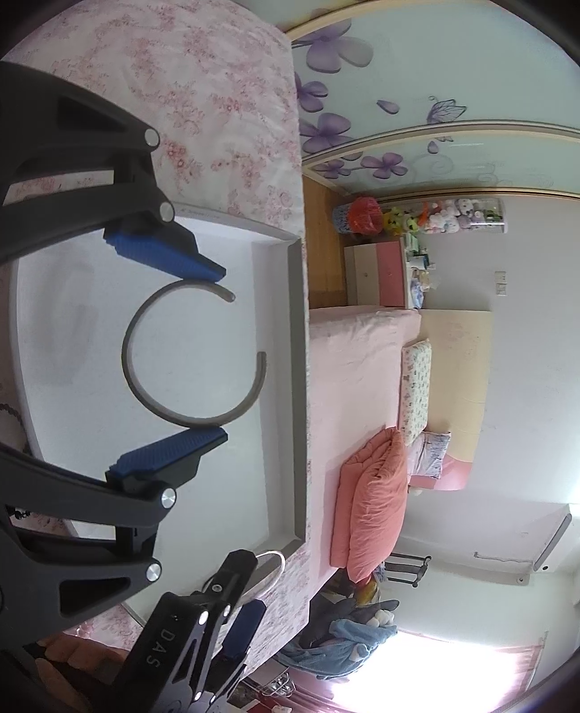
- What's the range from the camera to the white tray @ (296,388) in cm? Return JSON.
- {"answer_cm": 24.3}
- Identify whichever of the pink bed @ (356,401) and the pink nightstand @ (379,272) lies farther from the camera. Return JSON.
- {"answer": "pink nightstand"}
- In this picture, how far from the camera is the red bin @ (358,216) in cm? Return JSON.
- {"answer_cm": 154.9}
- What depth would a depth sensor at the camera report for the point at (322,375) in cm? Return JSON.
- {"answer_cm": 90.7}
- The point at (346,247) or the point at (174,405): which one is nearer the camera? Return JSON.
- {"answer": "point at (174,405)"}
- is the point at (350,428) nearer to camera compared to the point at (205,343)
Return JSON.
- {"answer": false}
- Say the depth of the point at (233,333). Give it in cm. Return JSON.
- {"answer_cm": 21.1}
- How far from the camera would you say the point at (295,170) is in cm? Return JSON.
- {"answer_cm": 25.5}
